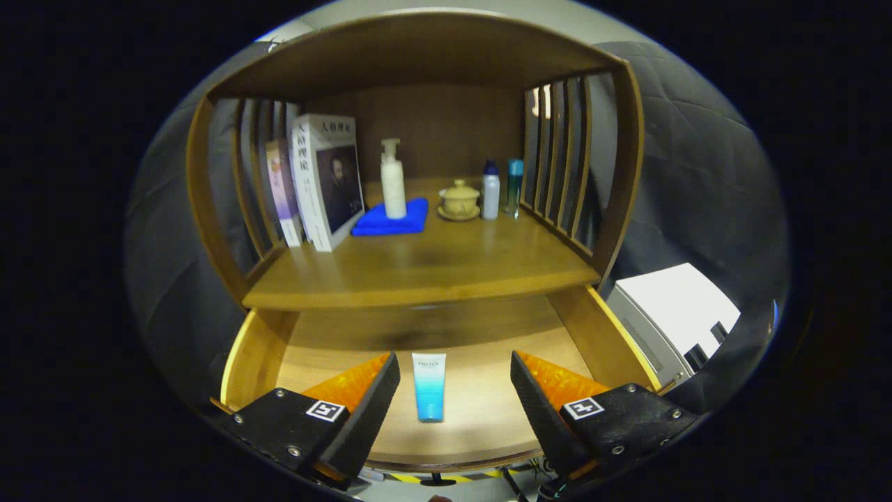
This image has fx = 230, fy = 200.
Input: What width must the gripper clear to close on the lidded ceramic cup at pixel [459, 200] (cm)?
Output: 7.1 cm
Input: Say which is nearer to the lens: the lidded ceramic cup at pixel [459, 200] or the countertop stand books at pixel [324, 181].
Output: the countertop stand books
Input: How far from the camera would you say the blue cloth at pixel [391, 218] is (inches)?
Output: 16.6 in
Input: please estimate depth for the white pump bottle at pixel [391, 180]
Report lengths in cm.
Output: 39.4 cm
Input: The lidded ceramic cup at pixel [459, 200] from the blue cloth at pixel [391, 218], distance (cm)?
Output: 13.5 cm
